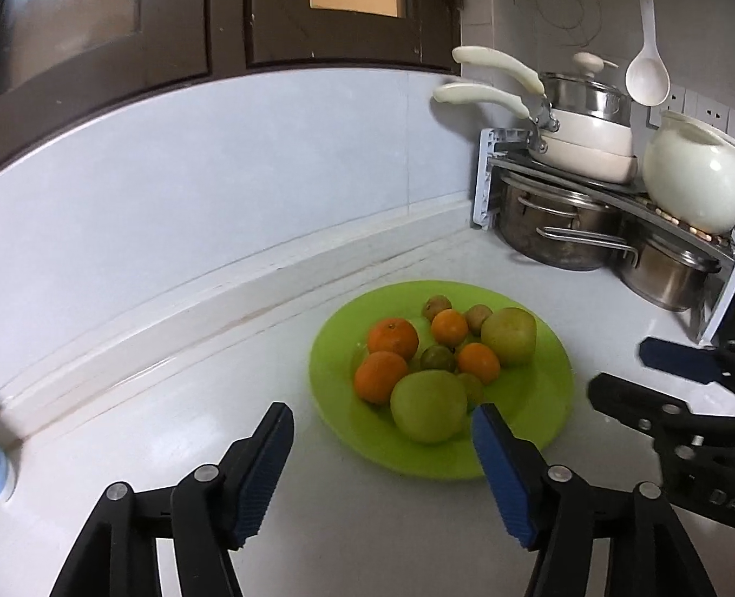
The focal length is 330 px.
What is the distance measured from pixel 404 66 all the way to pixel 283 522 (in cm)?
53.8

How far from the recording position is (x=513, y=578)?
12.5 centimetres

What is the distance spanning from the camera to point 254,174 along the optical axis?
0.293 m

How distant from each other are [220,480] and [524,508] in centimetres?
7.6

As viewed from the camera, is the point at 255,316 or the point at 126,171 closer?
the point at 126,171

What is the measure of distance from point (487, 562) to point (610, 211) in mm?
417

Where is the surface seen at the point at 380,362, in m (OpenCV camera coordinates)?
(0.009, 0.044, 0.227)

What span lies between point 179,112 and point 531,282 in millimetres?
425

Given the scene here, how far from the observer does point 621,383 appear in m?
0.113

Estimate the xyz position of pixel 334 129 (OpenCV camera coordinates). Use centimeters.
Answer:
(-3.6, -18.1, 32.2)

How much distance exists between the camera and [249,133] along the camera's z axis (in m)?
0.271

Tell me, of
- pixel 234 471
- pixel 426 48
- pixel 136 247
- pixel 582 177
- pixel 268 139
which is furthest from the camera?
pixel 426 48

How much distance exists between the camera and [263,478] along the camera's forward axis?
0.080 meters

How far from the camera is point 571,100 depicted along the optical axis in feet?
1.043

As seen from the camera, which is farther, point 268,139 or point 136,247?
point 268,139

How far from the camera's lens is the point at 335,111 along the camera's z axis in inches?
12.26

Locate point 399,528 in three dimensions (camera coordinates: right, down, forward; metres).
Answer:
(0.018, 0.137, 0.164)

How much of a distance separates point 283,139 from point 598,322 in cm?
39.0

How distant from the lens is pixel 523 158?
16.05 inches

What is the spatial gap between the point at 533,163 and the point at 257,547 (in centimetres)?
51.1

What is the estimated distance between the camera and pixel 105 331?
25.0 centimetres

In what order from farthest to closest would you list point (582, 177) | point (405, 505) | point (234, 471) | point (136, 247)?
point (582, 177) → point (136, 247) → point (405, 505) → point (234, 471)

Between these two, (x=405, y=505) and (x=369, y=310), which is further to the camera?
(x=369, y=310)
